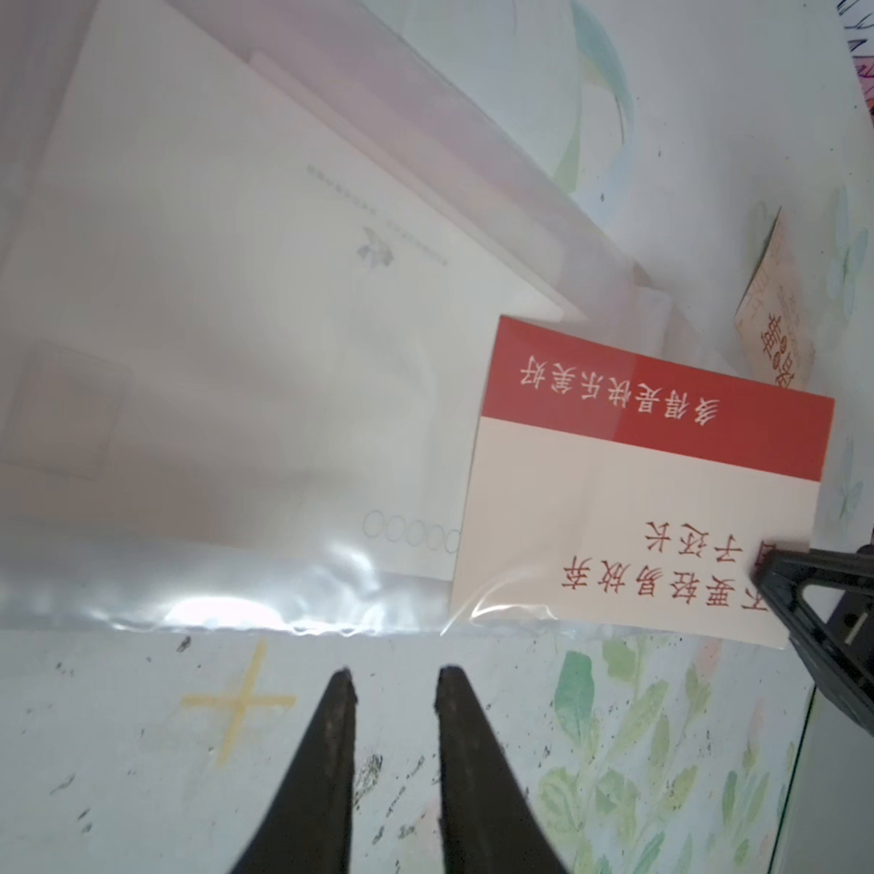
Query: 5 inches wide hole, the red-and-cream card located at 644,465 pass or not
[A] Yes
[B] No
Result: [A] Yes
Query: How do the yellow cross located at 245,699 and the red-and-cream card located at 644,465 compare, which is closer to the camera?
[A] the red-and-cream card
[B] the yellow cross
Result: [B] the yellow cross
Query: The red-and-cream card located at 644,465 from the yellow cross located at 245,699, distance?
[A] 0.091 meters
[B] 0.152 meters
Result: [B] 0.152 meters
